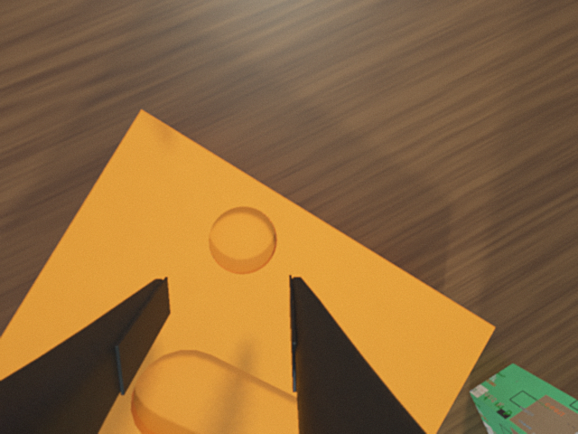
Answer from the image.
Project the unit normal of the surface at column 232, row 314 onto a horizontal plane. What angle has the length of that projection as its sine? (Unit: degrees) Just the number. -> 0
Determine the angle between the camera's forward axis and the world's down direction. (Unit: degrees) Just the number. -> 12
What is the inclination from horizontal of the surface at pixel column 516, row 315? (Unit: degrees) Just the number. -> 0
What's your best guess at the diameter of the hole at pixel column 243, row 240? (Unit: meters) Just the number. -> 0.03
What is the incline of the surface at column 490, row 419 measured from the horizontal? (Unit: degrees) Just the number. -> 90
